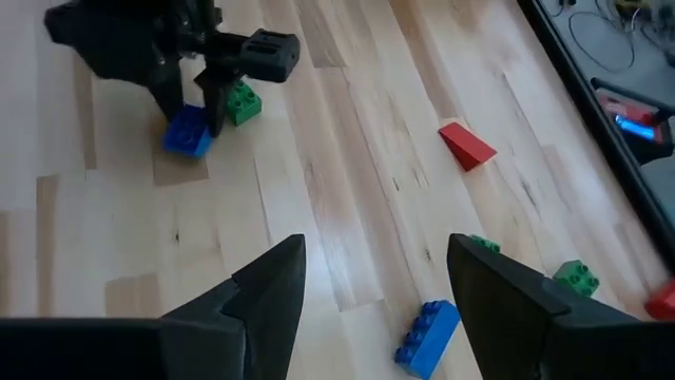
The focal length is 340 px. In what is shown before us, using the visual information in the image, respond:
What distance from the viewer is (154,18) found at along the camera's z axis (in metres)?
0.202

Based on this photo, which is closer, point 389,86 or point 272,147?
point 272,147

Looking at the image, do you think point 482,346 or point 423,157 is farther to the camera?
point 423,157

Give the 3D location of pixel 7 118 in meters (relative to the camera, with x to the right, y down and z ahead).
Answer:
(-0.291, -0.064, 0.297)

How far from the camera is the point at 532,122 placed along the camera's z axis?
0.448 m

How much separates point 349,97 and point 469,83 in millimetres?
171

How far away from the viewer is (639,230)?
16.68 inches

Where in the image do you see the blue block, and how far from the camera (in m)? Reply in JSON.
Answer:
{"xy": [188, 134], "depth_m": 0.307}

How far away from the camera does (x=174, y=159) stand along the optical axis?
0.318 metres

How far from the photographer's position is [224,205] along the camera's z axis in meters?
0.314

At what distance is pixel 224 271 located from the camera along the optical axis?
293mm

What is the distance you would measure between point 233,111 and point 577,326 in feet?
1.072

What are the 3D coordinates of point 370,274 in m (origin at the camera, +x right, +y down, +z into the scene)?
(0.028, 0.078, 0.323)

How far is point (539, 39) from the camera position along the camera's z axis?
20.40 inches

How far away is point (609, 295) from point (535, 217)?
0.114 meters

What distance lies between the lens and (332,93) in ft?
1.276

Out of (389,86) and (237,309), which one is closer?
(237,309)

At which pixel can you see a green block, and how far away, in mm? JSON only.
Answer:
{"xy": [245, 100], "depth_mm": 336}

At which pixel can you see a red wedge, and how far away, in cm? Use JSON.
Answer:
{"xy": [466, 145], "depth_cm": 38.7}

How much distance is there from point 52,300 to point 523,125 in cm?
52.1
